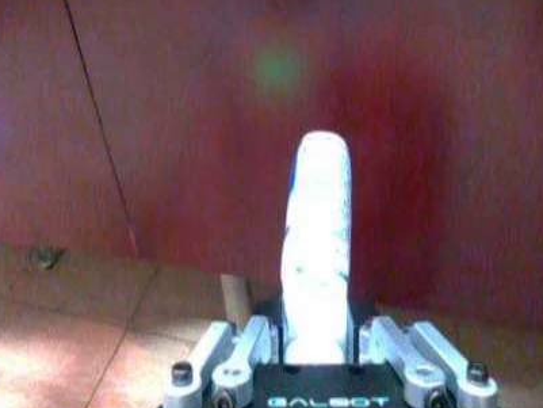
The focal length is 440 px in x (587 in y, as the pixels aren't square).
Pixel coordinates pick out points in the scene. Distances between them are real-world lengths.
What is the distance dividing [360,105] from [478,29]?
0.127m

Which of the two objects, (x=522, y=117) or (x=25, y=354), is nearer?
(x=522, y=117)

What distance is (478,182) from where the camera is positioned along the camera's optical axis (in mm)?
468

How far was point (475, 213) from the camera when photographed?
1.599 ft

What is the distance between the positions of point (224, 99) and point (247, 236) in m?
0.156

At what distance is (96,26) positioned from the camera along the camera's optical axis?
1.666ft

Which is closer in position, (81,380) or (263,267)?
(263,267)

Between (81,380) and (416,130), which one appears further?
(81,380)

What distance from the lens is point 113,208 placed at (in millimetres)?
645

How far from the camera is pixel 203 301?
0.893 meters

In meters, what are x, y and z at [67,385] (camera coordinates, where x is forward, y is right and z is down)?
(0.815, -0.366, 0.243)

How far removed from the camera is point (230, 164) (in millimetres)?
549

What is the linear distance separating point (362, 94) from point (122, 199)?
36.3 cm

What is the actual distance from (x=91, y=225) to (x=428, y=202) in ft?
1.604

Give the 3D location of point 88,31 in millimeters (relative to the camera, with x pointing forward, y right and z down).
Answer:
(513, -214, -151)

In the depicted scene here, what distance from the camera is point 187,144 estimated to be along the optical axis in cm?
55.4

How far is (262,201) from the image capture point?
56.4 centimetres
